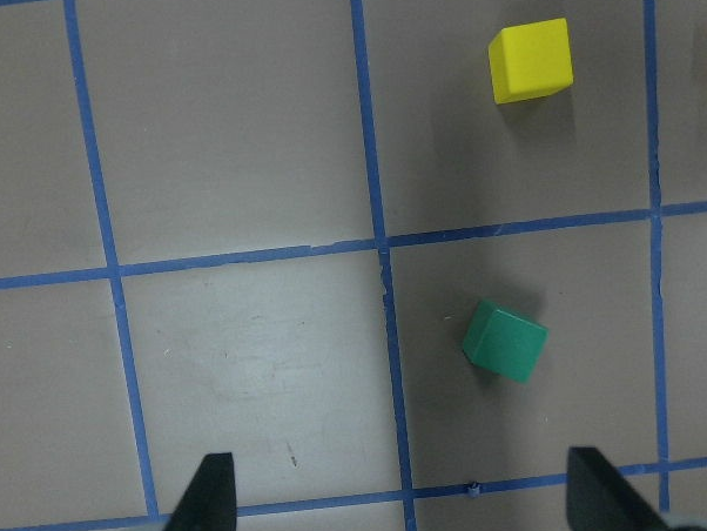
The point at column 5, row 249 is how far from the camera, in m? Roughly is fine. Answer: About 0.48 metres
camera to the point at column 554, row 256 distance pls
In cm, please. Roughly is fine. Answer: About 48 centimetres
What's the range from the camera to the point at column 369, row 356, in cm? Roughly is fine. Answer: About 49 centimetres
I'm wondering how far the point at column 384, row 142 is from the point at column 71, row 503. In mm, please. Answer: About 441 millimetres
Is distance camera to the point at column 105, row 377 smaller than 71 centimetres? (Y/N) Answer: Y
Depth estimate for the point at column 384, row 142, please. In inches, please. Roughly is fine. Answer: About 18 inches
